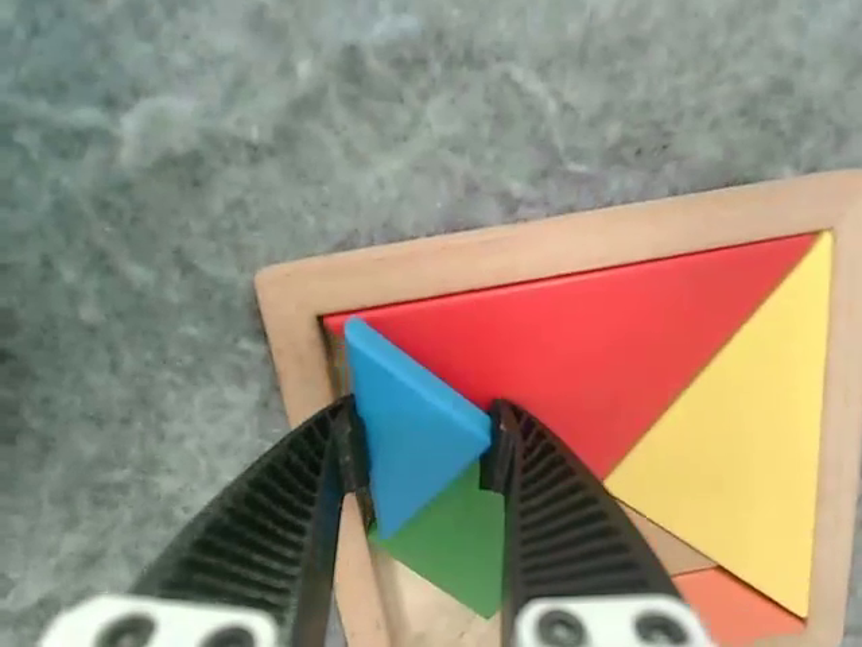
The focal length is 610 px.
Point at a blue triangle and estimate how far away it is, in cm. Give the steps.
Location: (426, 434)
Opposite edges: (365, 429), (479, 409)
Size in pixels = sqrt((479 - 365)^2 + (429 - 409)^2) = 116 px
True size: about 2.2 cm
Depth = focal length * true size / size in pixels = 610 * 2.2 / 116 = 11.6 cm
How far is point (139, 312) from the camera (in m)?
0.12
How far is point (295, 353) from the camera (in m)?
0.12
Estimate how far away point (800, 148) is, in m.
0.12
